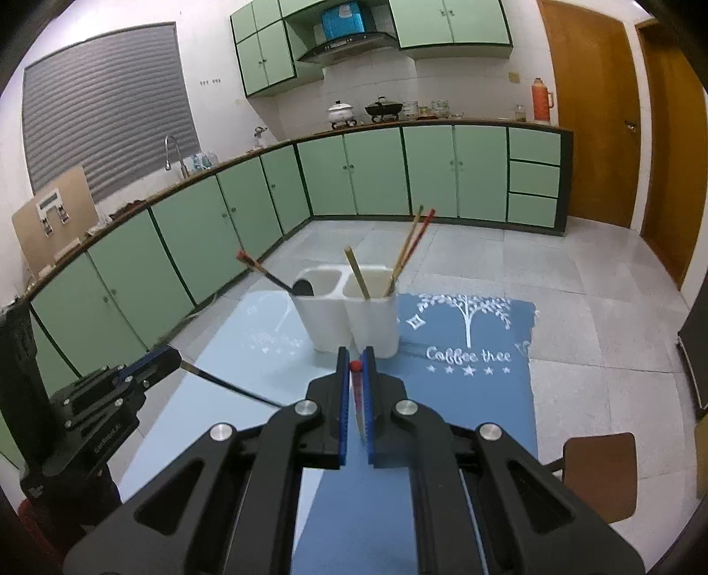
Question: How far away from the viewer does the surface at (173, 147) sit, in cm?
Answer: I'd say 151 cm.

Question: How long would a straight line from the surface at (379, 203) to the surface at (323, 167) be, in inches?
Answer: It comes to 22 in.

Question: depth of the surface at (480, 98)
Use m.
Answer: About 1.60 m from the camera.

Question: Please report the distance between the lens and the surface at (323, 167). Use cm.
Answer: 207 cm, roughly.

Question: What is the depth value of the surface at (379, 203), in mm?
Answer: Depth: 2070 mm.

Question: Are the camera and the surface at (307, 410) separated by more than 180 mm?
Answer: no

